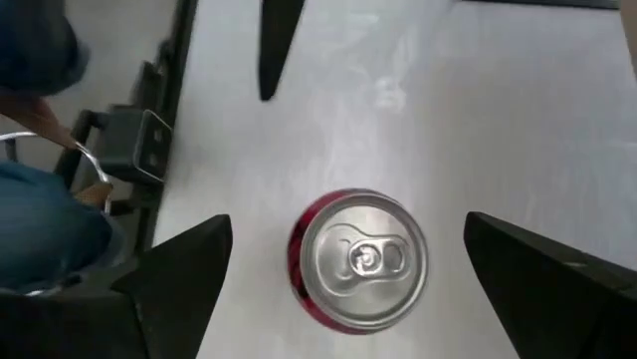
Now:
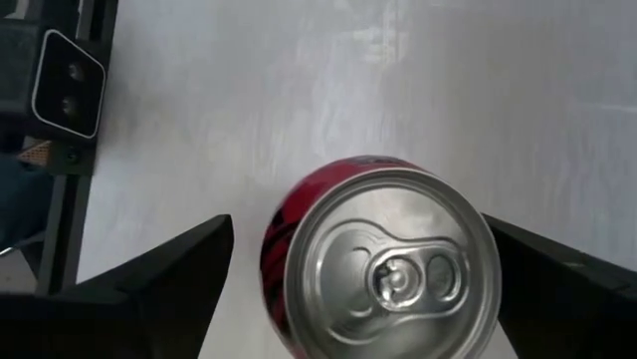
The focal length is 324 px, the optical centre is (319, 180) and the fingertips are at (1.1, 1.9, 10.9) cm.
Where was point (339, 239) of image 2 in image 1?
[332, 234]
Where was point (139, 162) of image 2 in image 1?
[192, 200]
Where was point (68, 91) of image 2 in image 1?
[151, 148]
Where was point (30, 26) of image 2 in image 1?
[137, 109]
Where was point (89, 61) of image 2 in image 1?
[164, 128]
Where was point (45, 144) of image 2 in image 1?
[129, 186]
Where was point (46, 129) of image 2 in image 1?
[139, 175]
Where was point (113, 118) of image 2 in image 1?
[175, 167]
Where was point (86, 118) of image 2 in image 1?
[160, 167]
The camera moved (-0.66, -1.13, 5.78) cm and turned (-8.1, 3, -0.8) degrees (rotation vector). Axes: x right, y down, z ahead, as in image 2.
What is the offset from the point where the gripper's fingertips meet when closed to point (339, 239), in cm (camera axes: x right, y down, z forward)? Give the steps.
Same point in image 1: (332, 234)
Lens distortion: small
Without the rotation = (332, 234) rotated by (8.1, -3, 0.8) degrees = (315, 188)
Disparity in y = 188 - 239 = -51 px
Pixels from centre = 188 - 180 = 8 px
Depth = (focal length * move down - pixels from centre * move ahead) / disparity = (324 * (-1.13) - 8 * 5.78) / (-51) = (-366.12 - 46.24) / (-51) = -412.36 / (-51) = 8.1 cm
Right of the camera = (x - centre x) * depth / focal length = (339 - 319) * 8.1 / 324 = 0.5 cm
Down from the camera = (y - centre y) * depth / focal length = (239 - 180) * 8.1 / 324 = 1.5 cm
From the fingertips = (right, down, depth) - fingertips = (0.5, 1.5, 8.1) - (1.1, 1.9, 10.9) = (-0.6, -0.4, -2.8) cm
Between the fingers? maybe
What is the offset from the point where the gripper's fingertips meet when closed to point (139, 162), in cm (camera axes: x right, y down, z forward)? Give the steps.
Same point in image 1: (192, 200)
Lens distortion: small
Without the rotation = (192, 200) rotated by (8.1, -3, 0.8) degrees = (172, 152)
Disparity in x = 172 - 139 = 33 px
Pixels from centre = 172 - 319 = -147 px
Depth = (focal length * move right - pixels from centre * move ahead) / disparity = (324 * (-0.66) - (-147) * 5.78) / 33 = (-213.84 - (-849.66)) / 33 = 635.82 / 33 = 19.3 cm
Right of the camera = (x - centre x) * depth / focal length = (139 - 319) * 19.3 / 324 = -10.7 cm
Down from the camera = (y - centre y) * depth / focal length = (162 - 180) * 19.3 / 324 = -1.1 cm
From the fingertips = (right, down, depth) - fingertips = (-10.7, -1.1, 19.3) - (1.1, 1.9, 10.9) = (-11.8, -3.0, 8.4) cm
Between the fingers? no
